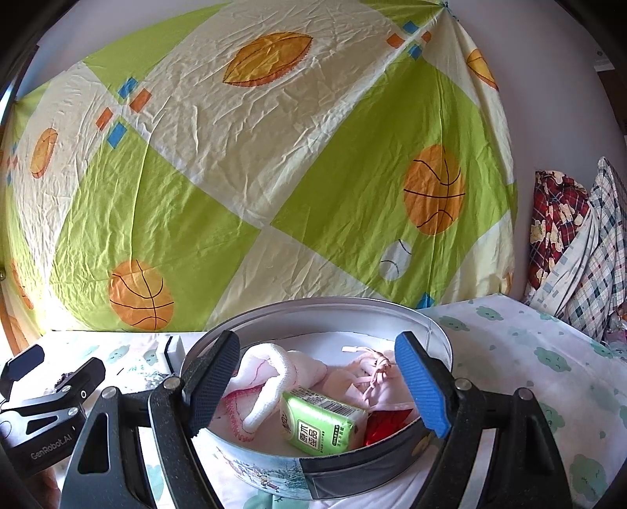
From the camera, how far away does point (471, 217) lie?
38.6 centimetres

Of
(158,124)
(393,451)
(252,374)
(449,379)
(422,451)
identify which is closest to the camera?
(449,379)

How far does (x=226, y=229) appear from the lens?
1.110 ft

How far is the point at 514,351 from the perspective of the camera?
9.35 inches

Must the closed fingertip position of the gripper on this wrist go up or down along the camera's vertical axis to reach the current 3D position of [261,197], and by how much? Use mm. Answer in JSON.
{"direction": "up", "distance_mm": 142}

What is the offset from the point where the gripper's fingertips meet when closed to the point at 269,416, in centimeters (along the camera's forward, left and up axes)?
(3.5, 3.9, -8.1)

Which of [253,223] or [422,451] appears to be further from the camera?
[253,223]

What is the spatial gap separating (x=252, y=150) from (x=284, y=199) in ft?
0.297

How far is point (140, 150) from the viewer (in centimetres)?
27.5

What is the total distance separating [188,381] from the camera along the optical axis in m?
0.074

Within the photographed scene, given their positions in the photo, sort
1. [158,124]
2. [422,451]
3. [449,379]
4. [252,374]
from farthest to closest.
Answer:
[158,124] > [252,374] > [422,451] > [449,379]

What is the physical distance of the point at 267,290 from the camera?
395 mm

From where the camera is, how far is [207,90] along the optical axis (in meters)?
0.270

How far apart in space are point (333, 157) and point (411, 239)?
18.8cm

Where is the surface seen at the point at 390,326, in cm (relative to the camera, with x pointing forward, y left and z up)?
(31.8, -10.3, -7.9)

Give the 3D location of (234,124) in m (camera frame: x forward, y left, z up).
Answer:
(0.294, 0.120, 0.215)

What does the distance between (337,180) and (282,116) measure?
0.132m

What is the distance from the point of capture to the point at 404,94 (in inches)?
12.68

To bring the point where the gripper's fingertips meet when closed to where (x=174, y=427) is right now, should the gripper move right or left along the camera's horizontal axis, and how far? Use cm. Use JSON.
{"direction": "left", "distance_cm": 4.2}

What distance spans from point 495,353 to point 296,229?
350mm

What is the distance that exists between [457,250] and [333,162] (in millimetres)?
281

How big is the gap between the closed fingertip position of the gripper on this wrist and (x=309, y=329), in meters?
0.240

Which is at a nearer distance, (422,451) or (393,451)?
(393,451)

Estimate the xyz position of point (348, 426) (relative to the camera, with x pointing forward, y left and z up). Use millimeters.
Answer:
(130, -21, -101)

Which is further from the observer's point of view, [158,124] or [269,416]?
[158,124]

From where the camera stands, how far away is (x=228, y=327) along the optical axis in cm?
28.9

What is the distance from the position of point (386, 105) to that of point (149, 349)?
0.585 meters
